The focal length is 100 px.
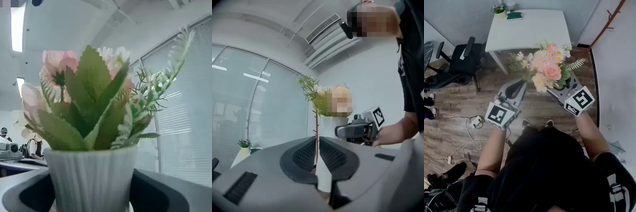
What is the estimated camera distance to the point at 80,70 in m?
0.079

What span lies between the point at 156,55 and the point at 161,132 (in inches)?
38.68

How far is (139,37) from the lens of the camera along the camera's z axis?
150.9cm

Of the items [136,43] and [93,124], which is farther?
[136,43]

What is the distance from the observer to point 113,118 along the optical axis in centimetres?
8.2

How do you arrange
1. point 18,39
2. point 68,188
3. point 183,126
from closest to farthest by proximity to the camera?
point 68,188 < point 183,126 < point 18,39

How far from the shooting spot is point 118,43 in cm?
190.7

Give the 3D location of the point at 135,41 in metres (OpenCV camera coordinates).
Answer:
(0.510, -1.071, 1.562)

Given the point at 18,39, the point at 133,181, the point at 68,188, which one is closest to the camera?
the point at 68,188

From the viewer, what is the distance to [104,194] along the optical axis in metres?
0.061

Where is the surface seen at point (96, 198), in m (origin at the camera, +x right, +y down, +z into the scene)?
(-0.005, 0.071, 0.059)

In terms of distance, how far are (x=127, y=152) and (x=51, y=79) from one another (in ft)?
0.304

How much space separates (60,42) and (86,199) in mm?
2763

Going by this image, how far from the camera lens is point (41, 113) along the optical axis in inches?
2.70

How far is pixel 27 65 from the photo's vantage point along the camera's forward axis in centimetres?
236.9

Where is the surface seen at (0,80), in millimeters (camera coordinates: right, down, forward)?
(-3573, -1045, 2362)

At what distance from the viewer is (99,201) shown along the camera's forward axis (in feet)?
0.194

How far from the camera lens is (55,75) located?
0.280ft

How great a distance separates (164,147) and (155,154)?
0.392ft

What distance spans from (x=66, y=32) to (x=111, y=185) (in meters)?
2.586

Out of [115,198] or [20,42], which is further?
[20,42]

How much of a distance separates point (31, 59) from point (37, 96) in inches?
126.19

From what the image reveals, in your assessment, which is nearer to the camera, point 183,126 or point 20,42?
point 183,126
